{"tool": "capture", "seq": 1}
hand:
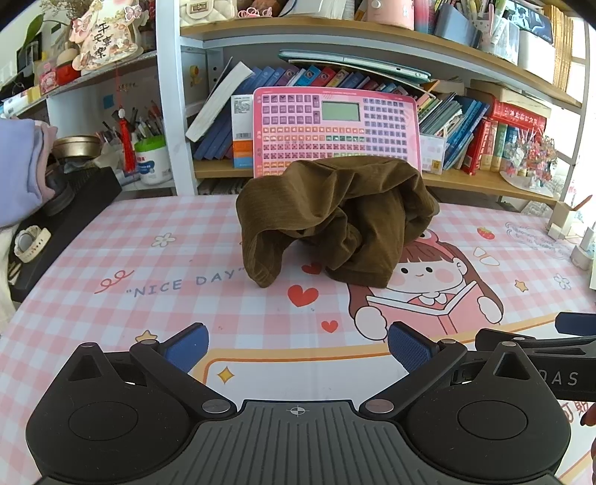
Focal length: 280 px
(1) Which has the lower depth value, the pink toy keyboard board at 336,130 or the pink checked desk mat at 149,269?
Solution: the pink checked desk mat
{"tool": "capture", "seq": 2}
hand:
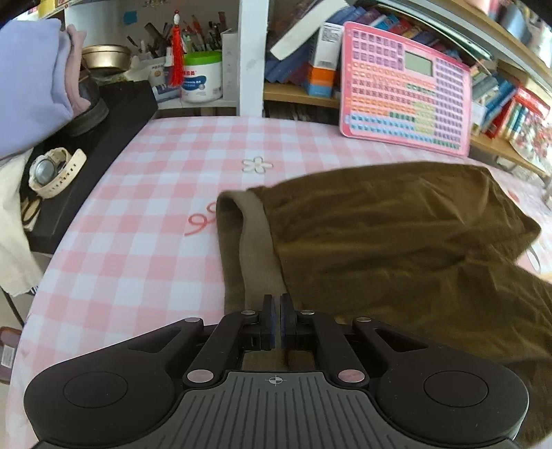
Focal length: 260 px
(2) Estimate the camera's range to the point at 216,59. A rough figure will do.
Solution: 39 cm
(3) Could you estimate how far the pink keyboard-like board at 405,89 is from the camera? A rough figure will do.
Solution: 36 cm
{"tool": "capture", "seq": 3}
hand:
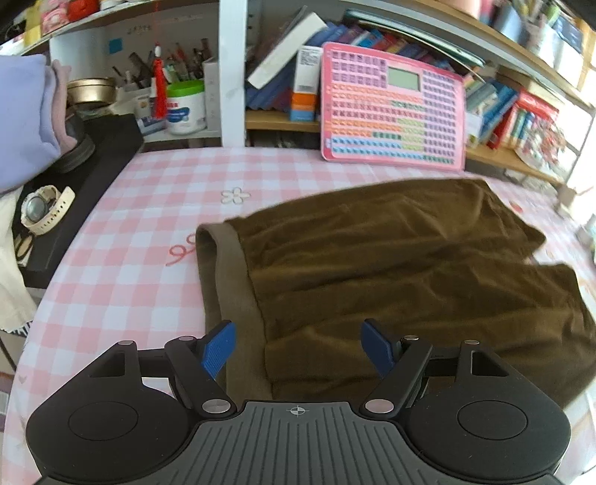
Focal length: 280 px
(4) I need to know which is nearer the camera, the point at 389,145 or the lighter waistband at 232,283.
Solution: the lighter waistband at 232,283
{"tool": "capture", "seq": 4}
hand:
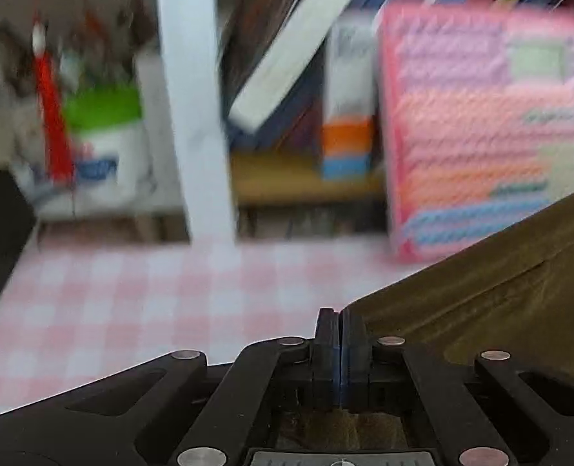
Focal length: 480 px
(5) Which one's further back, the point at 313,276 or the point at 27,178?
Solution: the point at 27,178
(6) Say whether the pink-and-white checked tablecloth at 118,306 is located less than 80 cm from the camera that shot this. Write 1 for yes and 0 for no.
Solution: 1
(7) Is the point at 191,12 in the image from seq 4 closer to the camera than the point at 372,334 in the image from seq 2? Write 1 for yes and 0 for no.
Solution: 0
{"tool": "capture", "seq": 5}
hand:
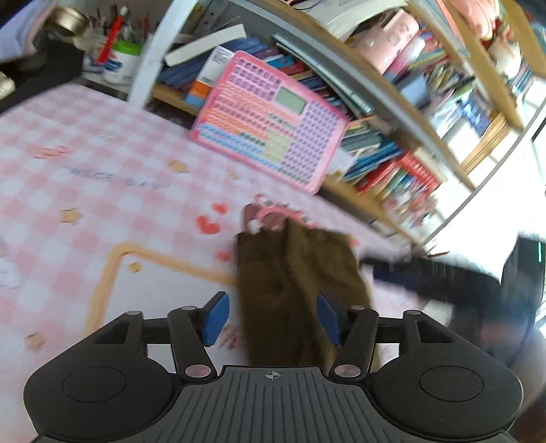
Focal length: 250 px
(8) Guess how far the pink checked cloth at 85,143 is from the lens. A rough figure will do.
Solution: 28 cm
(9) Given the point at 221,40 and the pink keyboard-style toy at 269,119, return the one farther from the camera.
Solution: the pink keyboard-style toy at 269,119
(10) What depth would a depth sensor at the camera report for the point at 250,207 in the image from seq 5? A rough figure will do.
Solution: 41 cm
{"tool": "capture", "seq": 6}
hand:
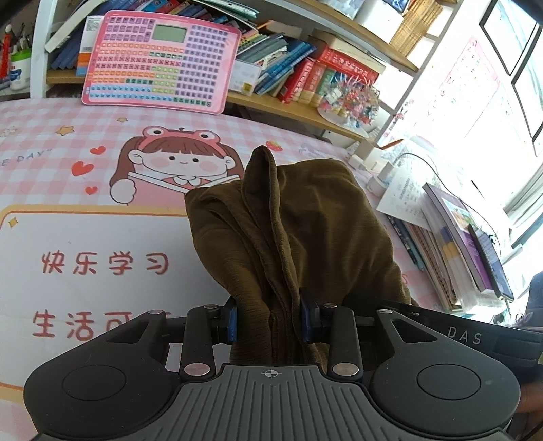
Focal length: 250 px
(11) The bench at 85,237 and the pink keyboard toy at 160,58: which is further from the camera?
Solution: the pink keyboard toy
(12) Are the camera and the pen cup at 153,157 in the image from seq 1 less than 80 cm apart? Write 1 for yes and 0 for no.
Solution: 1
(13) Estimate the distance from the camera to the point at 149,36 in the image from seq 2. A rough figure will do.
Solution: 41 cm
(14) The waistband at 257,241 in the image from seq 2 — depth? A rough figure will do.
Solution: 21 cm
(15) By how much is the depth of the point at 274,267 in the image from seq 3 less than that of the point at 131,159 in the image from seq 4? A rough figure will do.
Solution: 18 cm
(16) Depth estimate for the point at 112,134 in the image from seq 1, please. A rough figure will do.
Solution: 58 cm
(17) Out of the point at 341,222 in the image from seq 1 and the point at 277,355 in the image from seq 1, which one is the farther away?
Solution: the point at 341,222 in the image from seq 1
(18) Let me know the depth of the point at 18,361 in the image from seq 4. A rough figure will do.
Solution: 30 cm
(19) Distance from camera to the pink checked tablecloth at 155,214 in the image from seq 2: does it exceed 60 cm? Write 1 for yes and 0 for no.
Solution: 0
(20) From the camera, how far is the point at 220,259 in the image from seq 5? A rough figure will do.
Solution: 30 cm
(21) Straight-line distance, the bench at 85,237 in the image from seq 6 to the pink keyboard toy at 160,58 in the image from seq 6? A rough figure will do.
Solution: 40 cm
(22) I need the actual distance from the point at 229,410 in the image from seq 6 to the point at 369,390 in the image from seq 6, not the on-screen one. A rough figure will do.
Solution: 3 cm
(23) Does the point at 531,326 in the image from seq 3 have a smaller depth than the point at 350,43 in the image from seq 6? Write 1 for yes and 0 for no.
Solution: 1
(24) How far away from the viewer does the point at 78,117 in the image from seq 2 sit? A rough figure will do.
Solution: 25 cm
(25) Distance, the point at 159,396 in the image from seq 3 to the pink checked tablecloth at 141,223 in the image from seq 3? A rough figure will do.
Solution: 31 cm
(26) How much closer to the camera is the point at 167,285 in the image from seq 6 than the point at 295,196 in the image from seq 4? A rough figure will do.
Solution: 21 cm
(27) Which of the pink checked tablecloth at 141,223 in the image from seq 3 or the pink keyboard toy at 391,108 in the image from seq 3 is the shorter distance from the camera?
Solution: the pink checked tablecloth
